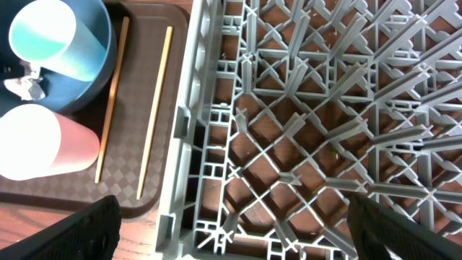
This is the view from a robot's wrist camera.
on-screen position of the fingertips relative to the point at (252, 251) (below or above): above
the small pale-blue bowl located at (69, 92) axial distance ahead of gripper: 9.8 inches
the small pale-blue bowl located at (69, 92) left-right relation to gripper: left
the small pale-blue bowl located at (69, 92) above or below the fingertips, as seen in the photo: above
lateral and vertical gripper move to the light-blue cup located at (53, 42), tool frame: left 8.6 inches / up 1.9 inches
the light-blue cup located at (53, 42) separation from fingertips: 12.8 inches
